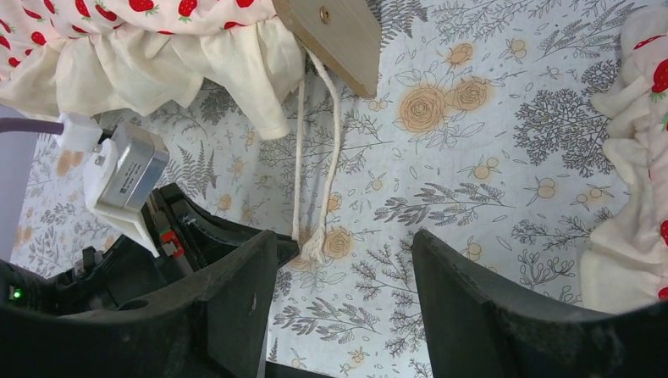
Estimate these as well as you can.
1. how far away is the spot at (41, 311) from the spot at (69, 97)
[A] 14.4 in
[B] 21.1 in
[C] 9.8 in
C
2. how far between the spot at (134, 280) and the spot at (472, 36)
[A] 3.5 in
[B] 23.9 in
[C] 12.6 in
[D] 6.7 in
C
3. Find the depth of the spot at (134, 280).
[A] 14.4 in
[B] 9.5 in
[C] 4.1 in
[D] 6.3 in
B
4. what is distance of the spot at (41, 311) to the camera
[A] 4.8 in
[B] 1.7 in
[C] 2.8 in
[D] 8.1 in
D
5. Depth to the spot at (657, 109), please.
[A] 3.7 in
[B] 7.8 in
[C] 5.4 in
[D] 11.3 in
B
